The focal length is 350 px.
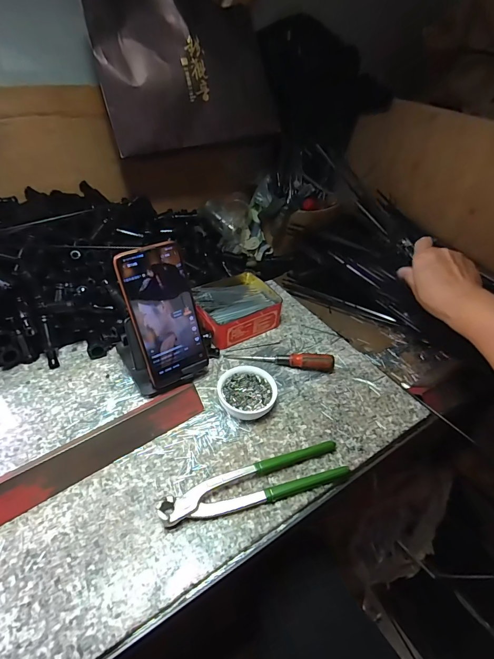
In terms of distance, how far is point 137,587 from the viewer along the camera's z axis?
300 millimetres

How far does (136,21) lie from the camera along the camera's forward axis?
0.50m

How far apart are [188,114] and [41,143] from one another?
23.9cm

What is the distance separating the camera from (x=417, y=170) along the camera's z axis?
70.6 cm

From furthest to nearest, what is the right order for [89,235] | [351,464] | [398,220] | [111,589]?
[398,220] > [89,235] > [351,464] > [111,589]

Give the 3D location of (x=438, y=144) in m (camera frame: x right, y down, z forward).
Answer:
(0.358, -0.346, 0.656)

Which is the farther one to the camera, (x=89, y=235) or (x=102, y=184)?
(x=102, y=184)

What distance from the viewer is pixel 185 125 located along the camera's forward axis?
567 millimetres

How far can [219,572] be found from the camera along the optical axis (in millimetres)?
312

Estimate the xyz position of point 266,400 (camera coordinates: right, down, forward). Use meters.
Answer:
(0.024, 0.087, 0.430)

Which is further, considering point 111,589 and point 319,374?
point 319,374

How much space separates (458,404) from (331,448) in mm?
922

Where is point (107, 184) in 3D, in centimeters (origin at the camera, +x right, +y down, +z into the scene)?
(-25.6, -26.6, 64.6)

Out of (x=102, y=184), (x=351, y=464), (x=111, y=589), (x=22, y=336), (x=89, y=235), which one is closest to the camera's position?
(x=111, y=589)

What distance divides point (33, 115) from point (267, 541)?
2.176 ft

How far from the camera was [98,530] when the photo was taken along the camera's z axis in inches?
12.99

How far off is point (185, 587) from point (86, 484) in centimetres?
14.2

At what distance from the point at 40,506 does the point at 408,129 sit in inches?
33.42

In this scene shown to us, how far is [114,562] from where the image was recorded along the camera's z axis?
1.024 feet

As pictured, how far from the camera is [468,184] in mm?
627

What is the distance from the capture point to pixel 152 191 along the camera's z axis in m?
1.04

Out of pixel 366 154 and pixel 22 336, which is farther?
pixel 366 154

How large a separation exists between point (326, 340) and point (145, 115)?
0.44 meters
